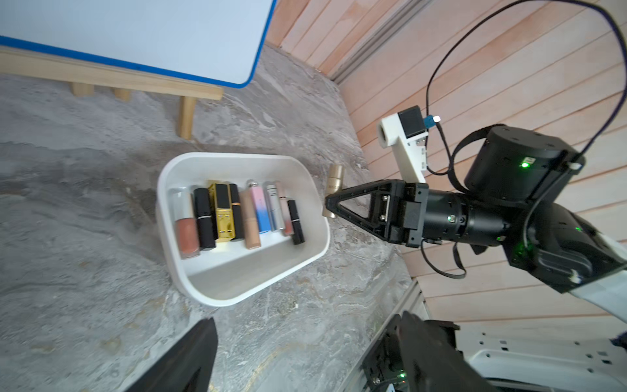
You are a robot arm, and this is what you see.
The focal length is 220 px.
Q: Should the TCP slide left or right to align with the bronze-gold lipstick at [335, 176]?
A: right
Q: what depth is the bronze-gold lipstick at [335, 176] at
Round it.
A: ~27 centimetres
